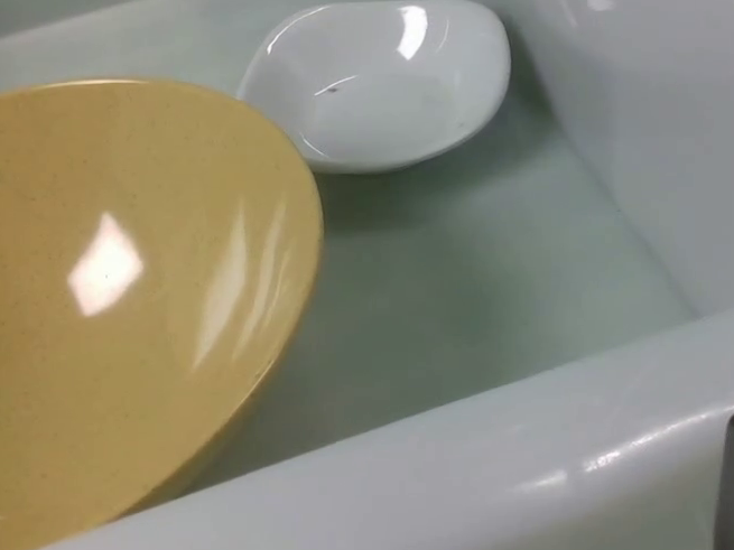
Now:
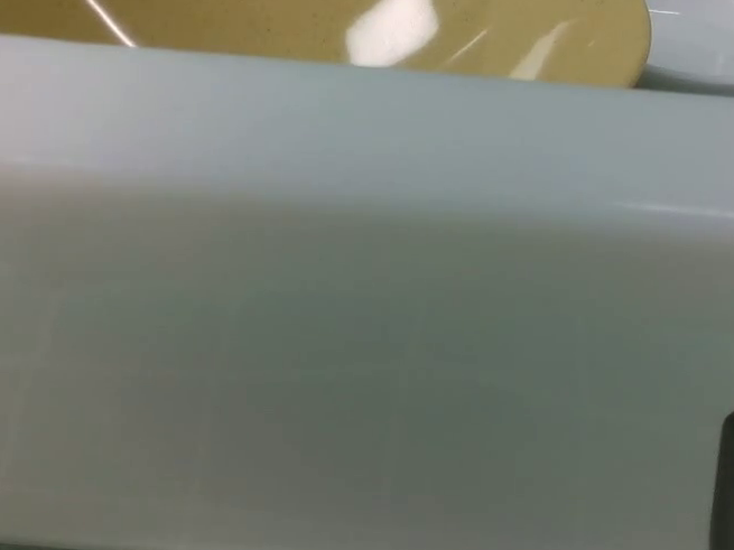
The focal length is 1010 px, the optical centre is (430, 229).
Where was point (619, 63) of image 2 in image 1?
[298, 250]
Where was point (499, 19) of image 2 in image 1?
[196, 203]
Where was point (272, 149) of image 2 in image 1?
out of view
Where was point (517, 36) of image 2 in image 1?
[217, 216]
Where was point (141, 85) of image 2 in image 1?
out of view
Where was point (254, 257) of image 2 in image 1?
out of view
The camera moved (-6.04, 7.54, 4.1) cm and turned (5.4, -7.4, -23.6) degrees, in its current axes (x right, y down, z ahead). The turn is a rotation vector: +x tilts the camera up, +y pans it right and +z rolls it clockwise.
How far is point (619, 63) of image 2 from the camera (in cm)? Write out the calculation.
Match in image 1: (298, 250)
Lens distortion: small
Without the rotation = (298, 250) rotated by (-5.4, 7.4, 23.6) degrees = (409, 314)
Disparity in y = 314 - 63 = 251 px
Pixels from centre = 314 - 229 = 85 px
Depth = (focal length * move down - pixels from centre * move ahead) / disparity = (1010 * 7.54 - 85 * 4.1) / 251 = (7615.4 - 348.5) / 251 = 7266.9 / 251 = 29.0 cm
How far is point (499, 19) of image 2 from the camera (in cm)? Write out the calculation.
Match in image 1: (196, 203)
Lens distortion: small
Without the rotation = (196, 203) rotated by (-5.4, 7.4, 23.6) degrees = (337, 232)
Disparity in y = 232 - 19 = 213 px
Pixels from centre = 232 - 229 = 3 px
Depth = (focal length * move down - pixels from centre * move ahead) / disparity = (1010 * 7.54 - 3 * 4.1) / 213 = (7615.4 - 12.3) / 213 = 7603.1 / 213 = 35.7 cm
